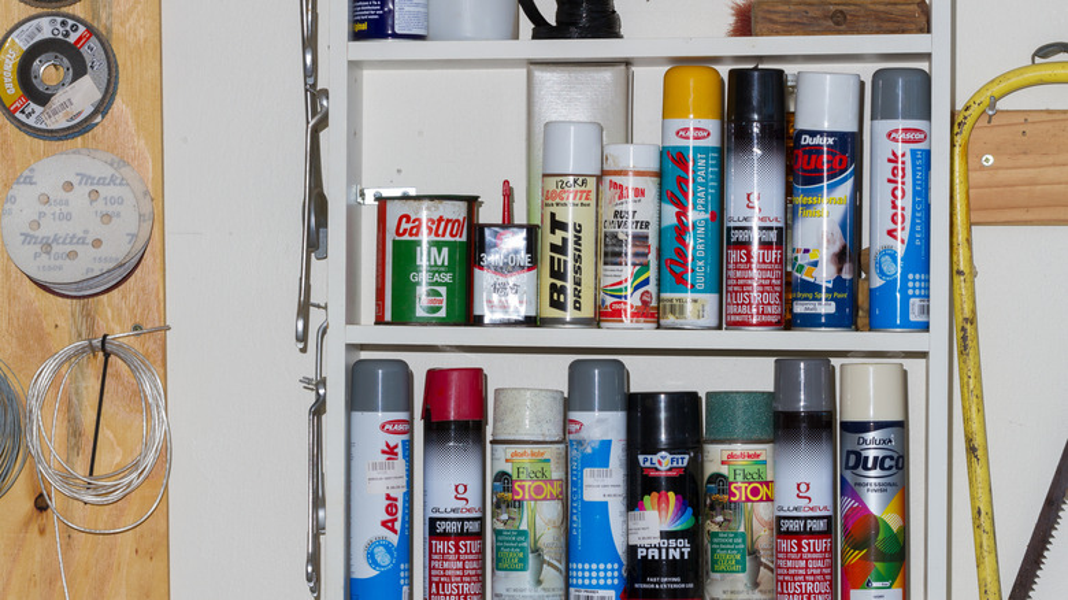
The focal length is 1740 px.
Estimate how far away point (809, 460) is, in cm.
161.0
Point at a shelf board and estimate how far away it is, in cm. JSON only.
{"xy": [631, 51], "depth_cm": 162.5}
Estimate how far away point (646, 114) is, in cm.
173.8
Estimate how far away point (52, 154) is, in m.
1.804
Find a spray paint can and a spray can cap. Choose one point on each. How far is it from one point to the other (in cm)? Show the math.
Spray paint can: pixel (690, 200), depth ≈ 162.3 cm
Spray can cap: pixel (874, 392), depth ≈ 160.8 cm
Gap in the image plane ≈ 24.5 cm
Depth gap = 162.3 - 160.8 = 1.5 cm
Straight-line distance = √(gap in the image plane² + depth gap²) = √(24.5² + 1.5²) = 24.5 cm
